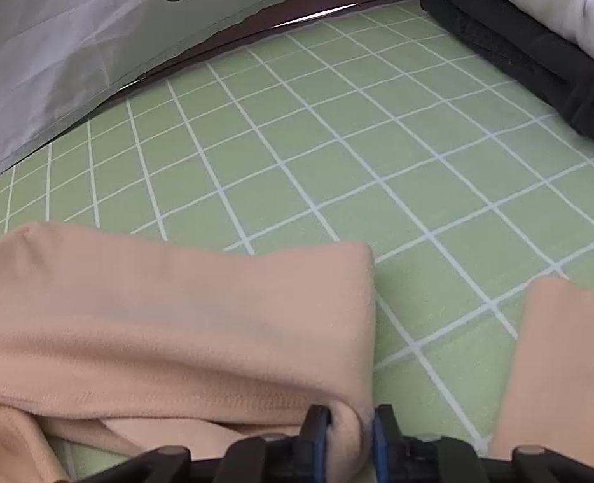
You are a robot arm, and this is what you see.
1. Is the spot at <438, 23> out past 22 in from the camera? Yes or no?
No.
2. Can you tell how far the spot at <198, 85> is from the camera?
Around 14.6 in.
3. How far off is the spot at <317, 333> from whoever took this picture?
Around 6.1 in.
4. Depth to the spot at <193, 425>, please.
Around 5.7 in.
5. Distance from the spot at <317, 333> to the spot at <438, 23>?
Around 13.4 in.
